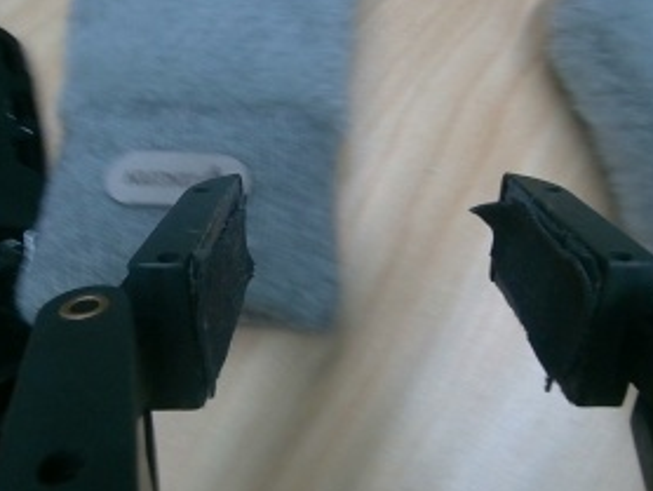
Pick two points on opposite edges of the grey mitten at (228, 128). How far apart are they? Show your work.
Physical span: about 9.4 cm
Edge pixels: (61, 116), (340, 137)
Apparent span = sqrt((340 - 61)^2 + (137 - 116)^2) = 280 px
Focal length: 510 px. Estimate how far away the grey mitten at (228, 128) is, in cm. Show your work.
Depth = focal length * physical span / apparent span = 510 * 9.4 / 280 = 17.1 cm
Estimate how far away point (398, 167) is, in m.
0.176
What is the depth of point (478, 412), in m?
0.147
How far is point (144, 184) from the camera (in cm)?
15.8
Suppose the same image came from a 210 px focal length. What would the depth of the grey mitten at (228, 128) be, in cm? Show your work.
Depth = focal length * physical span / apparent span = 210 * 9.4 / 280 = 7.0 cm
